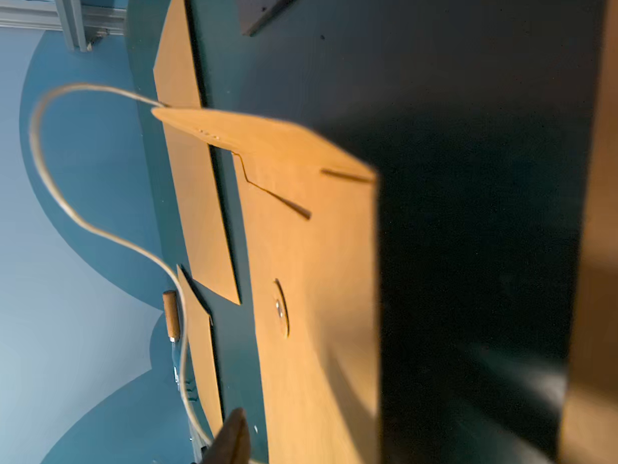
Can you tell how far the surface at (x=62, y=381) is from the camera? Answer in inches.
27in

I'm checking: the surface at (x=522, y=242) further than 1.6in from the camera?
yes

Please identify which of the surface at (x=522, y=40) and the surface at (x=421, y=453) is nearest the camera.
the surface at (x=522, y=40)

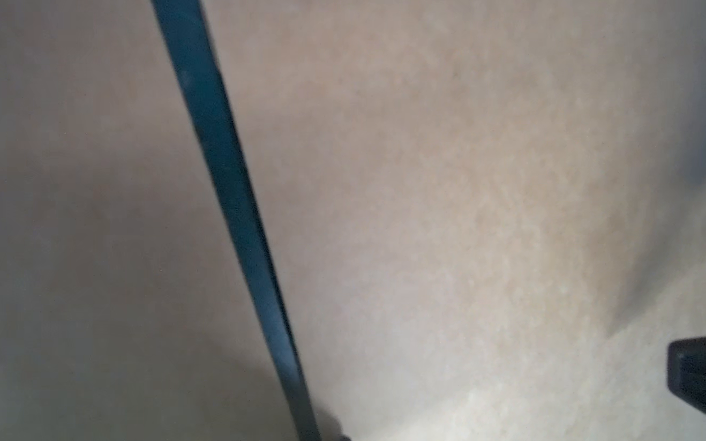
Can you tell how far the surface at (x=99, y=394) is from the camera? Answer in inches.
3in

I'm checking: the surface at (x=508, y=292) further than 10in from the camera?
no

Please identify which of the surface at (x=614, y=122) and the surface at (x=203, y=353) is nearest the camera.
the surface at (x=203, y=353)

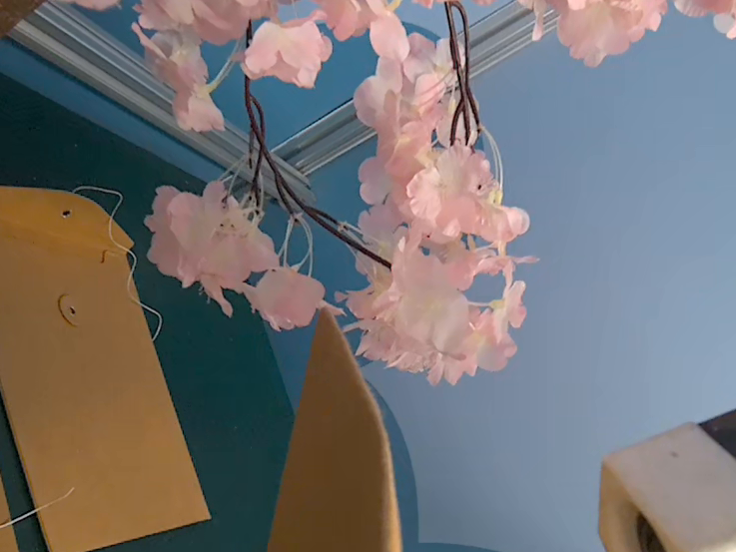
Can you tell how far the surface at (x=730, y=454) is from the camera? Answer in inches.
5in

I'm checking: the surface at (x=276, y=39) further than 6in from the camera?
yes

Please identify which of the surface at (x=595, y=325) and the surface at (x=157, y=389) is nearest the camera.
the surface at (x=157, y=389)

